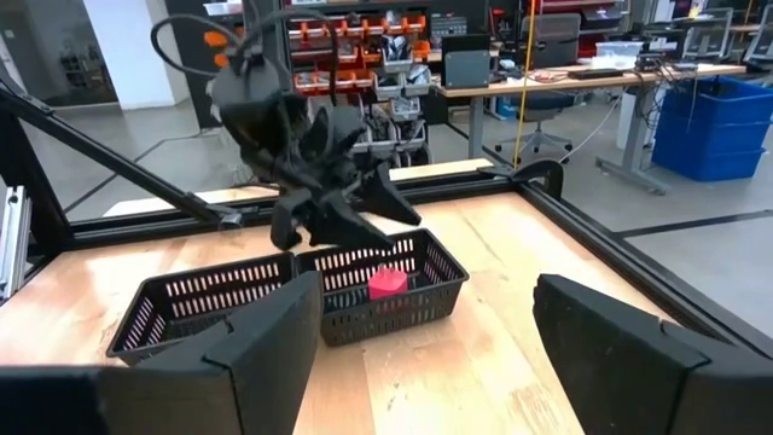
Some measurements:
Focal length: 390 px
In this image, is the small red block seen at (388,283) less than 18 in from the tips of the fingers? yep
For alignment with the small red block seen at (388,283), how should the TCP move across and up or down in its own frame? left by 0.5 in and down by 5.3 in
